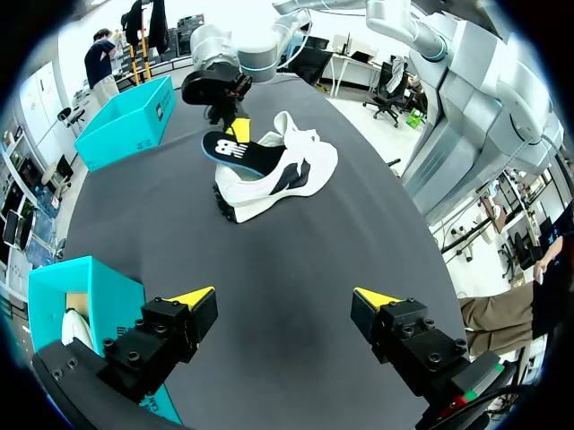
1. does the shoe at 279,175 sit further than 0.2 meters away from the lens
Yes.
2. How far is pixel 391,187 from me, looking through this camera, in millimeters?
~453 millimeters.
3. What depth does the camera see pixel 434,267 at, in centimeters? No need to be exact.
~34 centimeters.
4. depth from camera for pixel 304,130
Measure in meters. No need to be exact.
~0.53 meters.
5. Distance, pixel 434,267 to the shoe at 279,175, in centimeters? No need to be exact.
~42 centimeters.
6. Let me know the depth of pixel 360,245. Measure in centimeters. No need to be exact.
~35 centimeters.
